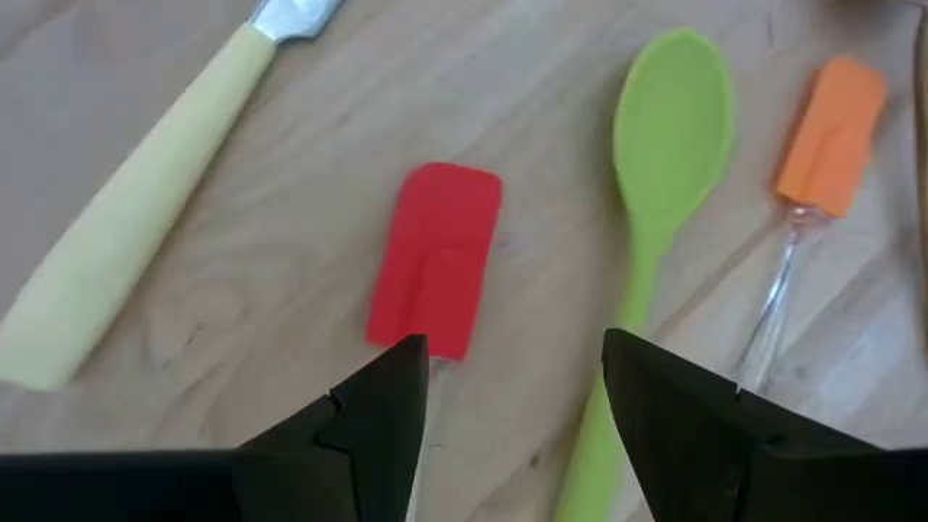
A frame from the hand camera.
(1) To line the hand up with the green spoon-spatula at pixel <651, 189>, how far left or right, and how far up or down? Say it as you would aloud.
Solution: two inches to the right and one inch up
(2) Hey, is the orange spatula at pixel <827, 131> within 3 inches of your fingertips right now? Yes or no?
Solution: no
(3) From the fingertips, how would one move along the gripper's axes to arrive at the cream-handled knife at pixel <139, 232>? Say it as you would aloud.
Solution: four inches to the left, one inch up and one inch forward
